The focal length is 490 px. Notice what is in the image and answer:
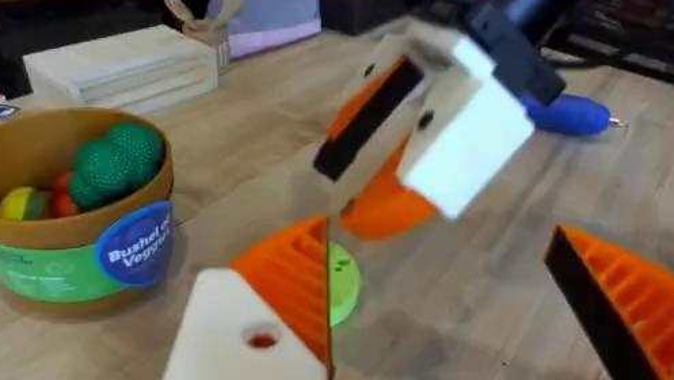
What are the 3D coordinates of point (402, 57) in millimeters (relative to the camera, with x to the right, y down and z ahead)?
(37, -75, 285)

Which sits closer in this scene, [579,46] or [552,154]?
[552,154]

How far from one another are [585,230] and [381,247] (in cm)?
20.5

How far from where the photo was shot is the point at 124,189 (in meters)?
0.330

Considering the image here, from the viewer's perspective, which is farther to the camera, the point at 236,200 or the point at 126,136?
the point at 236,200

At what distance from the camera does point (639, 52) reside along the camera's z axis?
5.313 feet

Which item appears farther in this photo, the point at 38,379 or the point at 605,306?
the point at 38,379

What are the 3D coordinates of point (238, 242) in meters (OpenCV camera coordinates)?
(-0.086, 0.045, 0.425)

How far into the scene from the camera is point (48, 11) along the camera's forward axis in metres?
2.977

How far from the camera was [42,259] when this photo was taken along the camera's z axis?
0.970 ft

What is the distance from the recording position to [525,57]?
229 millimetres

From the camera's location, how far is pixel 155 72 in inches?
23.82

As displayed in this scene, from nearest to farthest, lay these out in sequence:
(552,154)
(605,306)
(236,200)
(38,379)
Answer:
1. (605,306)
2. (38,379)
3. (236,200)
4. (552,154)

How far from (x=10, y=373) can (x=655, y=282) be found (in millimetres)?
356

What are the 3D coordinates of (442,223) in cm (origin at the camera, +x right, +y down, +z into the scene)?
(10.0, 3.2, 47.1)

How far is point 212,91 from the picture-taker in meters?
0.656

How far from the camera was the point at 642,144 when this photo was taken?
63.4 centimetres

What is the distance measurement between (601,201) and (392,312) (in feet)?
0.940

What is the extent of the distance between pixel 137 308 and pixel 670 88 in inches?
32.70

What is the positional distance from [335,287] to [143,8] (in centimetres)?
333.0

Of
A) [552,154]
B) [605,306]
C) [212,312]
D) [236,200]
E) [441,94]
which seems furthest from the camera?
[552,154]

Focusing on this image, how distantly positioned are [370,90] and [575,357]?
24.3 centimetres

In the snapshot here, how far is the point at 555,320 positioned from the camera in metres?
0.383
